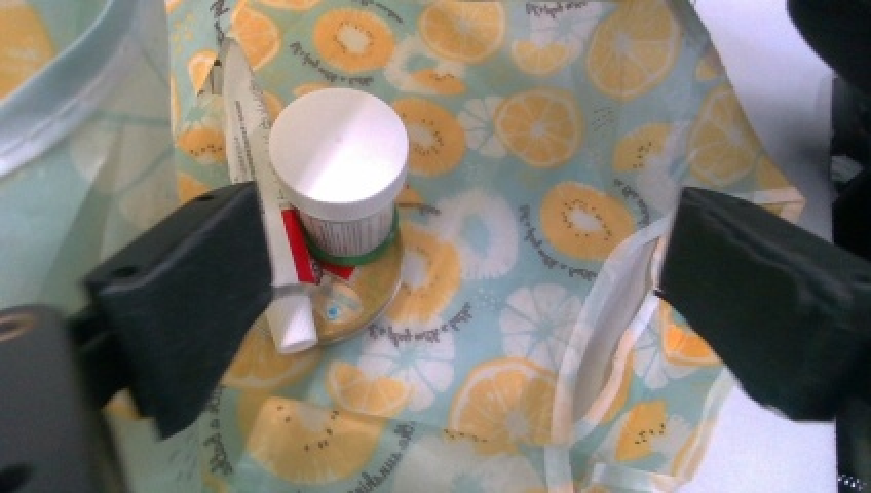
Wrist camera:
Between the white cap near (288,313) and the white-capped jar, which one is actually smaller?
the white cap
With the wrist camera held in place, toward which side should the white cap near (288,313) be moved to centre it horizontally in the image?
right
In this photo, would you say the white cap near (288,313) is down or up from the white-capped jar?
down
